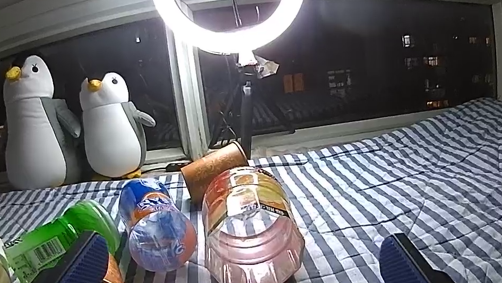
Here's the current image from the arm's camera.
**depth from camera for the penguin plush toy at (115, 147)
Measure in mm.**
approx. 586 mm

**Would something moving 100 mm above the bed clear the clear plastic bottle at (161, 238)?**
yes

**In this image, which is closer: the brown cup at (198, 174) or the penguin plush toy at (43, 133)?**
the brown cup

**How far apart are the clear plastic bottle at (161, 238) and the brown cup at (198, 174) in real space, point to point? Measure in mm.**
approx. 141 mm

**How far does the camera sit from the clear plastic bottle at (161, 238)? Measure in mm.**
approx. 290 mm

